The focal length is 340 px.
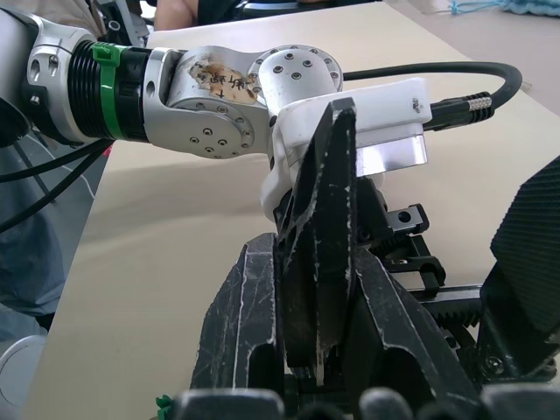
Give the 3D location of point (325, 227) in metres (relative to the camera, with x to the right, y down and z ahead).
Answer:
(0.008, 0.003, 0.063)

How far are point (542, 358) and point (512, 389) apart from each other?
49 mm

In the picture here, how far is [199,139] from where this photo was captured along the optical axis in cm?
21.2

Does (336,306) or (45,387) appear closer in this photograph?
(336,306)

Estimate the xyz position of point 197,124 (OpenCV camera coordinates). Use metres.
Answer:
(-0.050, -0.052, 0.203)

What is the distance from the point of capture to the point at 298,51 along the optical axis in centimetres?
20.4

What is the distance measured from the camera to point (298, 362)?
3.22 inches

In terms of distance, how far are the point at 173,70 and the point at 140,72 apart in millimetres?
20

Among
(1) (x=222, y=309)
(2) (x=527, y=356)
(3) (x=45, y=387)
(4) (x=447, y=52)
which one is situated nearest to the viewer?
(1) (x=222, y=309)

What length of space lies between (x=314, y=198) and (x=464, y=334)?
94 mm

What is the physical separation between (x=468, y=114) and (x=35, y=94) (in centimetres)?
21.5

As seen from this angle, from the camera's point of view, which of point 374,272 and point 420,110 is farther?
point 420,110

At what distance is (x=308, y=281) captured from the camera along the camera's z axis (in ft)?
0.228

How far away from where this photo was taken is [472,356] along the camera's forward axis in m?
0.106

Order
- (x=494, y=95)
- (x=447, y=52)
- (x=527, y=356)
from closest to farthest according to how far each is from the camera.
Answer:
(x=527, y=356) < (x=494, y=95) < (x=447, y=52)

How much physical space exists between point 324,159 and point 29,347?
1.178ft

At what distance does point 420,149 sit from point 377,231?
0.032 meters

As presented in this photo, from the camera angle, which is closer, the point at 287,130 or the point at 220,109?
the point at 287,130

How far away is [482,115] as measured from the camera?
0.417ft

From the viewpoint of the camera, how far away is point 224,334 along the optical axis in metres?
0.060

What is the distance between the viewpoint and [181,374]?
168 millimetres

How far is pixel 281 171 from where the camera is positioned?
0.516 feet

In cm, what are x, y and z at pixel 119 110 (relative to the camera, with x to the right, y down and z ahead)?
(-9.3, -5.9, 19.6)
